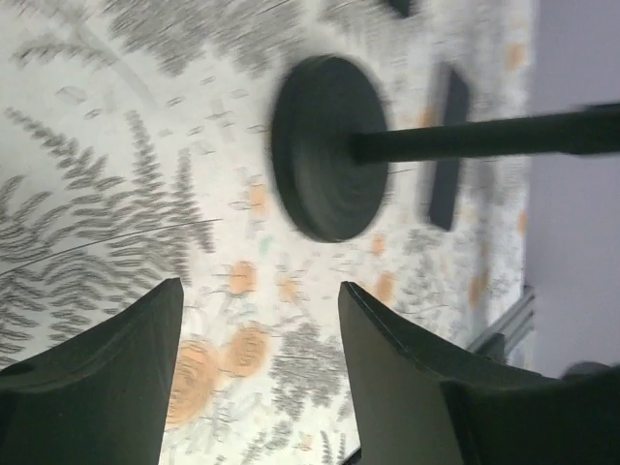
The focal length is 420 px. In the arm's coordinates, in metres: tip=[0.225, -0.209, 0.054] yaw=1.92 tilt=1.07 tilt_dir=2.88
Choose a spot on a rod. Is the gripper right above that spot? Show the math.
Rod: at (609, 128)
Where the gripper would land: (180, 273)
Offset right in the picture: about 0.104 m
Offset up in the picture: about 0.061 m
Picture right, in the arm's axes = (cos(yaw), sin(yaw)) = (cos(1.92), sin(1.92)) = (-0.342, 0.940)
Picture up, in the arm's axes = (-sin(yaw), cos(yaw)) = (-0.940, -0.342)
Move = offset right * picture right + offset up * picture up = 0.104 * (-0.342, 0.940) + 0.061 * (-0.940, -0.342) = (-0.093, 0.077) m
Target = tip + move = (0.225, -0.209) + (-0.093, 0.077) = (0.132, -0.132) m
Length of the move = sqrt((-0.093)^2 + 0.077^2) = 0.121 m
Lined up (within 0.02 m)? 0.121 >= 0.02, so no
